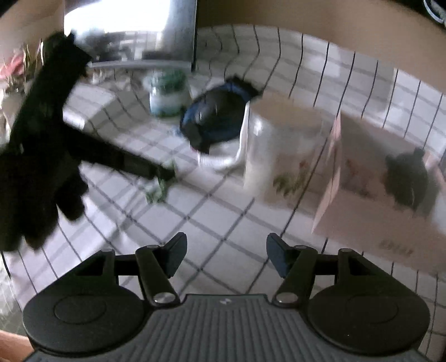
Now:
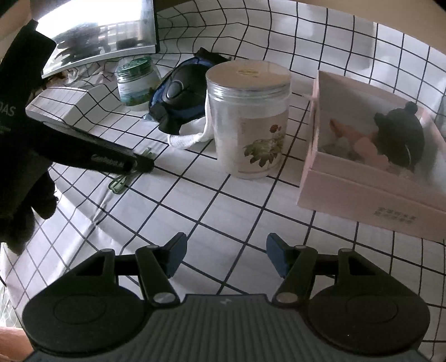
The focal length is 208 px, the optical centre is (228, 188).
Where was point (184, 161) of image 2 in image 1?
[213, 181]
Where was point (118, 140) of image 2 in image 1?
[145, 149]
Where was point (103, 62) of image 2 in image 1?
[131, 69]
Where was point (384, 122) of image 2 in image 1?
[393, 164]
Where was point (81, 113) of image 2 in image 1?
[108, 117]
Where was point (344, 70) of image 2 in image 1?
[362, 111]
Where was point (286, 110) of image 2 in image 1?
[313, 150]
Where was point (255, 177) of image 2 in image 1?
[277, 204]
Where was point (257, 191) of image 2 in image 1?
[278, 217]
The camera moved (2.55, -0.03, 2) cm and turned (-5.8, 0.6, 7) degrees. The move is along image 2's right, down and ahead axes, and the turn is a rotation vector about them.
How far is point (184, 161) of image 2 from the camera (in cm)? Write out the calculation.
In image 1: (213, 181)
Lens distortion: small
With the camera's turn undone = (213, 181) rotated by (5.8, -0.6, -7) degrees = (209, 162)
Shift in x = 209 − 184 = 25 px
Pixels from centre = 209 − 228 = -19 px
Depth = (focal length × move right − pixels from centre × move ahead) ÷ shift = (208 × 2.55 − (-19) × 2) ÷ 25 = (530.4 − (-38)) ÷ 25 = 568.4 ÷ 25 = 22.7 cm
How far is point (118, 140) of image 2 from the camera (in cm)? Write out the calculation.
In image 1: (145, 149)
Lens distortion: too large to triangulate
Depth by eye ≈ 27.7 cm
